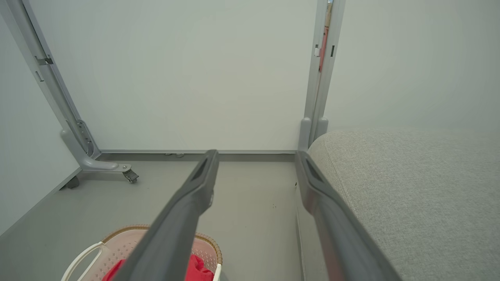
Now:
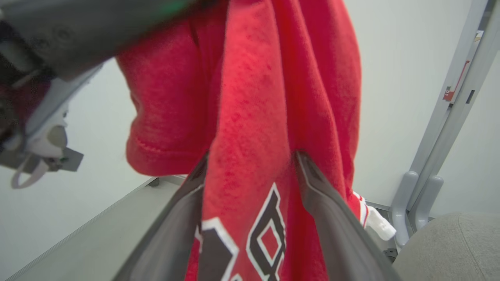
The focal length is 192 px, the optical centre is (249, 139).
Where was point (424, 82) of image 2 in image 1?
[299, 44]
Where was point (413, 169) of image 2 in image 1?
[306, 115]
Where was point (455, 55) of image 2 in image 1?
[317, 19]
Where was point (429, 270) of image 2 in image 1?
hidden
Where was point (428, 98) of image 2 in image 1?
[305, 56]
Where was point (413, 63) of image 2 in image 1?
[289, 28]
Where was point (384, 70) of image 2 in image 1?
[269, 36]
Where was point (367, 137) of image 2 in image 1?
[269, 95]
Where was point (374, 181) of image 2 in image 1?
[282, 132]
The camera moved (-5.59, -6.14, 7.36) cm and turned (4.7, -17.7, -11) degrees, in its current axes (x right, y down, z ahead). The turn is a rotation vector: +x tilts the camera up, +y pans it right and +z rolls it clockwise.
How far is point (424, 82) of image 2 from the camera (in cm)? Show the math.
In image 1: (299, 44)
Lens distortion: too large to triangulate
Depth ≈ 48.5 cm
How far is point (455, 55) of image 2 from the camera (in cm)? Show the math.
In image 1: (317, 19)
Lens distortion: too large to triangulate
Depth ≈ 43.8 cm
